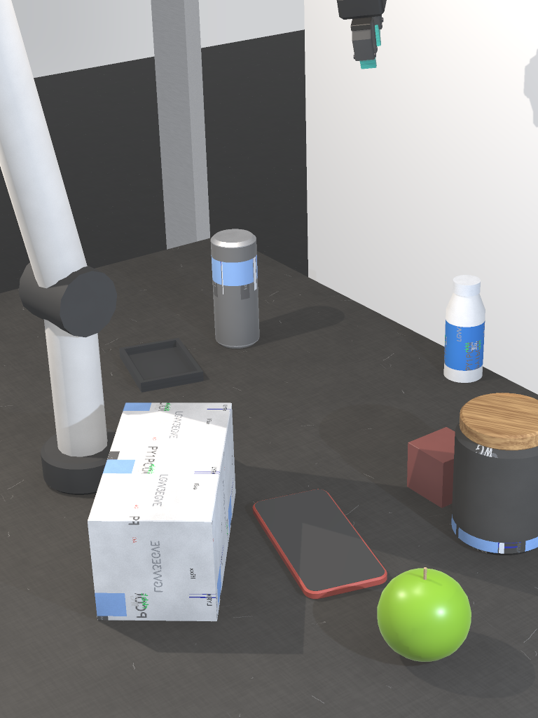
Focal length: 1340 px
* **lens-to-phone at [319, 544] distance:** 120 centimeters
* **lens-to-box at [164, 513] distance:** 109 centimeters
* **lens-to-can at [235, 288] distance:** 155 centimeters
